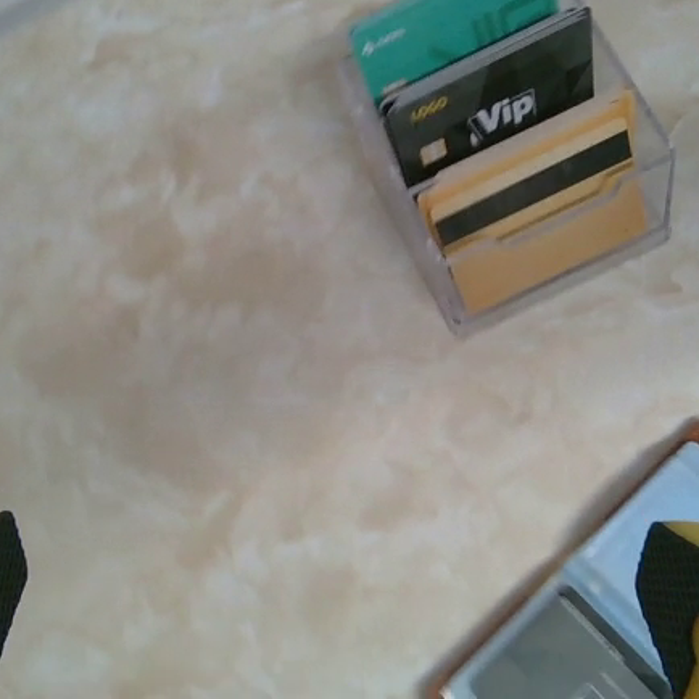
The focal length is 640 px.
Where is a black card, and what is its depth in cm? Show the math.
Location: (530, 78)
Opposite edges: (393, 144), (592, 46)
Size in the image = √((592 − 393)² + (144 − 46)²) = 222 px
Physical size ≈ 9.0 cm
Distance from the camera = focal length × physical size / size in the image = 640 × 9.0 / 222 = 25.9 cm
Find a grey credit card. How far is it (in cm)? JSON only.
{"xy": [566, 657], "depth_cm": 23.0}
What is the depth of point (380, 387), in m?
0.287
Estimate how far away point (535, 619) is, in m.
0.236
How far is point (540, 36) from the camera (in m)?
0.249
